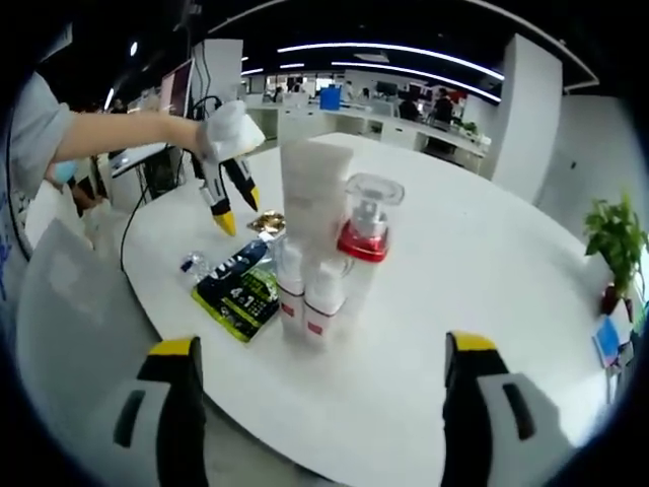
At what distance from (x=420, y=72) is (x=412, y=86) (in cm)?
71.2

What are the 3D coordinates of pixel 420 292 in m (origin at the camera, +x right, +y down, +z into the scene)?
(0.137, 0.071, 0.269)

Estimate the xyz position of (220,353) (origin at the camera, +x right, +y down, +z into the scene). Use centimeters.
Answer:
(-10.9, 12.0, 18.7)

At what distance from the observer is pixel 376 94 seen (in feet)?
12.933

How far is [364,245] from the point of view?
0.144 metres

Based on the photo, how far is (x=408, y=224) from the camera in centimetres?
40.0

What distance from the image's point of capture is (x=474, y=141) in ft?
9.975

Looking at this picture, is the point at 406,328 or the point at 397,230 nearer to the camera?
the point at 406,328

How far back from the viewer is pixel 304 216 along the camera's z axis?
0.530ft

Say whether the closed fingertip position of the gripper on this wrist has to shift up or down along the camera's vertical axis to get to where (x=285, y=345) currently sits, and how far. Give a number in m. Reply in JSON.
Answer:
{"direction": "down", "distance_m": 0.055}

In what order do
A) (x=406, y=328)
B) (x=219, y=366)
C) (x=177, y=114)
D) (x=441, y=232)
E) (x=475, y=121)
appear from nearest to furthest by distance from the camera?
1. (x=219, y=366)
2. (x=406, y=328)
3. (x=441, y=232)
4. (x=177, y=114)
5. (x=475, y=121)

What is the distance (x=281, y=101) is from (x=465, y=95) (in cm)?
398.2

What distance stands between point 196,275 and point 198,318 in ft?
0.241

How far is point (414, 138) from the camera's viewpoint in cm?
193.6

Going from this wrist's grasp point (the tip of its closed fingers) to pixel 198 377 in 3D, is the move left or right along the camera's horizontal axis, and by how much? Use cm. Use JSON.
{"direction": "left", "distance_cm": 6.9}

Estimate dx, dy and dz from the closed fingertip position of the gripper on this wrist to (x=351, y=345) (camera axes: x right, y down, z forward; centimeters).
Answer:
(2.0, 5.6, 8.2)

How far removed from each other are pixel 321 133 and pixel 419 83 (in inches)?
123.84

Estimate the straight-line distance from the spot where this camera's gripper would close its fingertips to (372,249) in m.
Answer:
0.058

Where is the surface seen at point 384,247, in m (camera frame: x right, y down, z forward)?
(0.044, 0.004, 0.144)

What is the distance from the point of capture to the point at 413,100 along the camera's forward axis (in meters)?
3.339

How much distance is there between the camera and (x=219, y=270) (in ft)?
0.903

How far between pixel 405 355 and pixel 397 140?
232.7cm

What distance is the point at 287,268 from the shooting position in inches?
6.07

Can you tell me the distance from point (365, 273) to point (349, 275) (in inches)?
0.50

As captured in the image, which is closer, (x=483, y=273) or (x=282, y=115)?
(x=483, y=273)

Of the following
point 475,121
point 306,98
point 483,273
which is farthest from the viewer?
point 475,121

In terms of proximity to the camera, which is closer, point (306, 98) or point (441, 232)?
point (441, 232)
